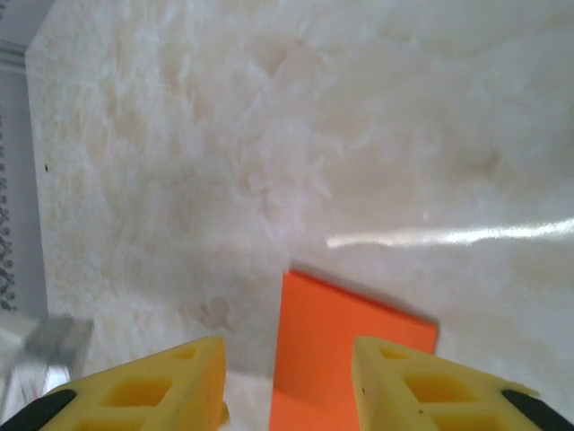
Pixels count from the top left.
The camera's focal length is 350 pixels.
**After going 8 in forward, am I still short of the orange sheet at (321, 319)?**
no

**The orange sheet, left of the hand or right of it?**
right

